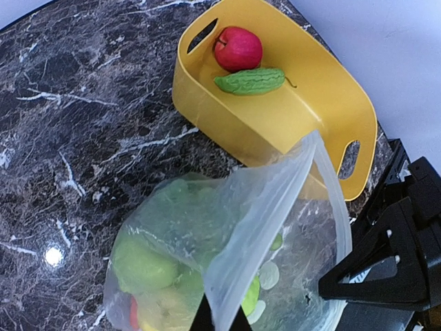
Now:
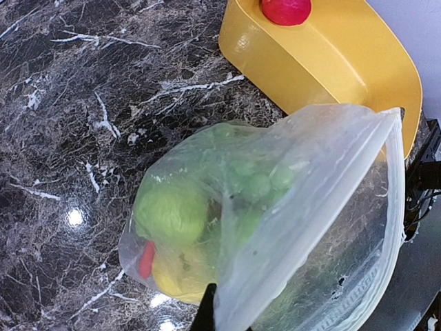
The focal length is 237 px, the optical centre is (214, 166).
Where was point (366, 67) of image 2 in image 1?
[321, 103]
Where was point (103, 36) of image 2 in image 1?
[64, 95]
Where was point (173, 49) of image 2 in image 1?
[130, 106]
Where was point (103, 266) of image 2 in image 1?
[81, 314]
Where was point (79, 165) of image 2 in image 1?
[50, 222]
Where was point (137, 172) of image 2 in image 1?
[103, 228]
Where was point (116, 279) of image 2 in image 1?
[94, 325]
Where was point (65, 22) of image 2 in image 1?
[29, 79]
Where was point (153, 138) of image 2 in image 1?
[115, 195]
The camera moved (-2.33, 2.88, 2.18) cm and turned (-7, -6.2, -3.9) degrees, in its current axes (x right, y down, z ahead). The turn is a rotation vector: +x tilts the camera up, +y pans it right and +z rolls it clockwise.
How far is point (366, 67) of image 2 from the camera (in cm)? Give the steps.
Same point in image 1: (321, 103)
Lens distortion: too large to triangulate
Estimated depth ≈ 34.0 cm
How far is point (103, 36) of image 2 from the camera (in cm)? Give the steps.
Same point in image 1: (64, 95)
Lens distortion: too large to triangulate
Estimated depth ≈ 27.4 cm
